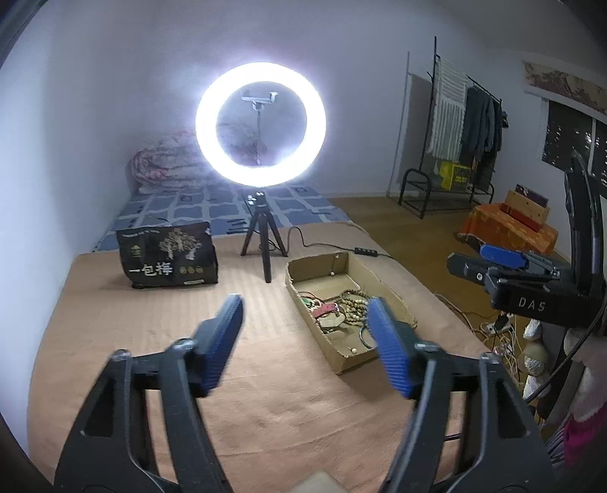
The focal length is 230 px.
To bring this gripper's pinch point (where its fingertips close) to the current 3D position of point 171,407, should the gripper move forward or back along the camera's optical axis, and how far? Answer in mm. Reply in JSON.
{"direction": "back", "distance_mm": 83}

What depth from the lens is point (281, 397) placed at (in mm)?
296

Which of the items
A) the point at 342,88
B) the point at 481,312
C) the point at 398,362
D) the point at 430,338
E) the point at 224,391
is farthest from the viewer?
the point at 342,88

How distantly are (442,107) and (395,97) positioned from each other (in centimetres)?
45.8

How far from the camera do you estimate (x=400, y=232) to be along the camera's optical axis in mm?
1599

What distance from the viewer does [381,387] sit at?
0.32 m

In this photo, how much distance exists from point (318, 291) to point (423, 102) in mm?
2390

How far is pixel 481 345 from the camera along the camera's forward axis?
0.37 m

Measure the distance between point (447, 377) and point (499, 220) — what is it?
1795mm

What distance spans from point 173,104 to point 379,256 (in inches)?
58.59

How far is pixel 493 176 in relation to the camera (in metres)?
2.21

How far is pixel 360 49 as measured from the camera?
1.44 meters

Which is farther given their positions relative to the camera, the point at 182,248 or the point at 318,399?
the point at 182,248

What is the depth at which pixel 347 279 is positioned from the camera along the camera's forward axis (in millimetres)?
554

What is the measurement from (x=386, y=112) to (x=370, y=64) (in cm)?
48.4

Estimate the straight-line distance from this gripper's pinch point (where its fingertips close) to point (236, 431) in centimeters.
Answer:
27.5

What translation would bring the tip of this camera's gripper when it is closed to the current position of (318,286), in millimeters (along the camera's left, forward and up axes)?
(-33, 394, -73)

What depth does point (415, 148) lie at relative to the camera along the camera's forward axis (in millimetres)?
2125

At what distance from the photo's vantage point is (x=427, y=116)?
1.98m

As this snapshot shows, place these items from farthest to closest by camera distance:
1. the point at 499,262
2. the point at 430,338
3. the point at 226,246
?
the point at 226,246, the point at 430,338, the point at 499,262

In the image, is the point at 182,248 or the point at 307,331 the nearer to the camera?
the point at 307,331

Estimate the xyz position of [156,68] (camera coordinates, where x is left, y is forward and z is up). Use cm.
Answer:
(94.5, 96.4, 109.8)

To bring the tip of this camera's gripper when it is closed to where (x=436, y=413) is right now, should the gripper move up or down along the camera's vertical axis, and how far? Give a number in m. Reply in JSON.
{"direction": "down", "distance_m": 0.017}

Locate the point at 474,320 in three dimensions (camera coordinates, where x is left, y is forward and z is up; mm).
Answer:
(-795, 833, -380)

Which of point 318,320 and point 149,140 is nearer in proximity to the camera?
point 318,320

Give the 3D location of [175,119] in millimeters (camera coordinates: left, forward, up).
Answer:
(836, 1209, 781)
